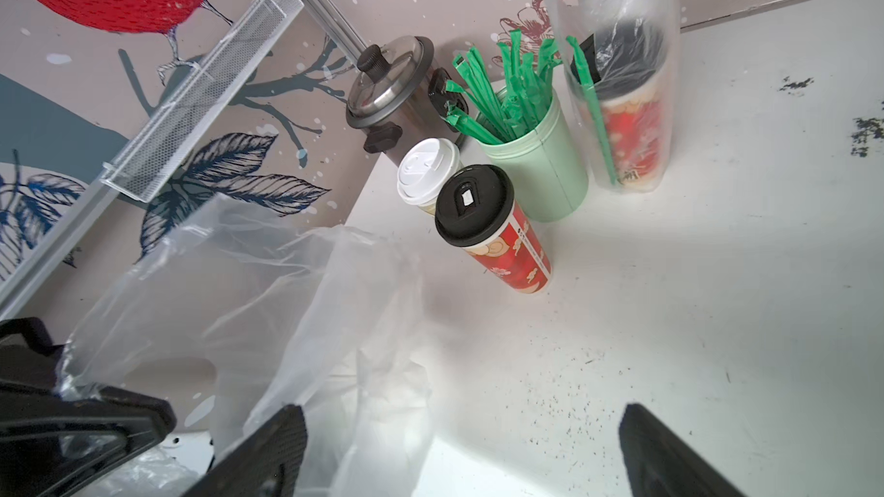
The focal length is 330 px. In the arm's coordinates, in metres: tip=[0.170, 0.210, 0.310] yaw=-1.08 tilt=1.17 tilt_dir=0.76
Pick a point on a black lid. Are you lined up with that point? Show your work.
Black lid: pixel (476, 195)
Going straight down, the gripper lands at: (638, 468)
Offset right in the picture ≈ -0.061 m
Offset up in the picture ≈ 0.204 m
Picture right, in the arm's axes = (cos(yaw), sin(yaw)) = (cos(-1.08), sin(-1.08)) = (0.471, -0.882)
Picture up, in the arm's axes = (-sin(yaw), cos(yaw)) = (0.882, 0.471)
Move = offset right · picture right + offset up · picture up = -0.061 · (0.471, -0.882) + 0.204 · (0.882, 0.471) = (0.151, 0.150) m
New position = tip + move = (0.170, 0.210) + (0.151, 0.150) = (0.321, 0.360) m
Distance to move = √(0.151² + 0.150²) = 0.213 m
Lined up (within 0.02 m)? 0.213 ≥ 0.02, so no
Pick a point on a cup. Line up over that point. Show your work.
Cup: pixel (482, 223)
Going straight down, the gripper lands at: (638, 468)
Offset right in the picture ≈ -0.059 m
Offset up in the picture ≈ 0.174 m
Picture right, in the arm's axes = (cos(yaw), sin(yaw)) = (cos(-1.08), sin(-1.08)) = (0.471, -0.882)
Picture up, in the arm's axes = (-sin(yaw), cos(yaw)) = (0.882, 0.471)
Move = offset right · picture right + offset up · picture up = -0.059 · (0.471, -0.882) + 0.174 · (0.882, 0.471) = (0.126, 0.134) m
New position = tip + move = (0.170, 0.210) + (0.126, 0.134) = (0.296, 0.344) m
Distance to move = √(0.126² + 0.134²) = 0.184 m
Lined up before moving (within 0.02 m)? 0.184 ≥ 0.02, so no
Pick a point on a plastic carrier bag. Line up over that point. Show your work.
Plastic carrier bag: pixel (621, 19)
Going straight down, the gripper lands at: (638, 468)
Offset right in the picture ≈ 0.099 m, ignoring height (the point only appears left of the landing spot because of the viewpoint)
Offset up in the picture ≈ 0.261 m
Picture right, in the arm's axes = (cos(yaw), sin(yaw)) = (cos(-1.08), sin(-1.08)) = (0.471, -0.882)
Picture up, in the arm's axes = (-sin(yaw), cos(yaw)) = (0.882, 0.471)
Move = offset right · picture right + offset up · picture up = 0.099 · (0.471, -0.882) + 0.261 · (0.882, 0.471) = (0.277, 0.036) m
New position = tip + move = (0.170, 0.210) + (0.277, 0.036) = (0.447, 0.246) m
Distance to move = √(0.277² + 0.036²) = 0.279 m
Lined up before moving (within 0.02 m)? 0.279 ≥ 0.02, so no
